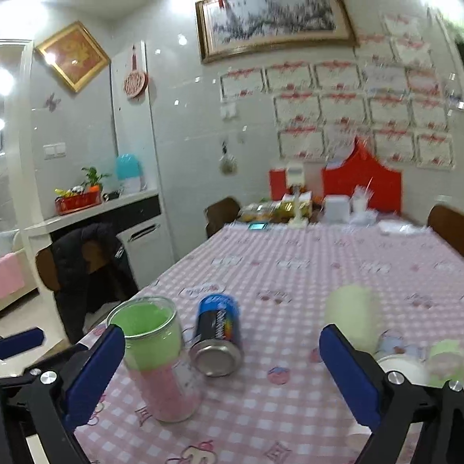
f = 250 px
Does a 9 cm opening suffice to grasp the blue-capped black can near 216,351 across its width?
yes
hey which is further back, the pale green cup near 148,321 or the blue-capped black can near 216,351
blue-capped black can
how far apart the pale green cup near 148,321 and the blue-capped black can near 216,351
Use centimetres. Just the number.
9.1
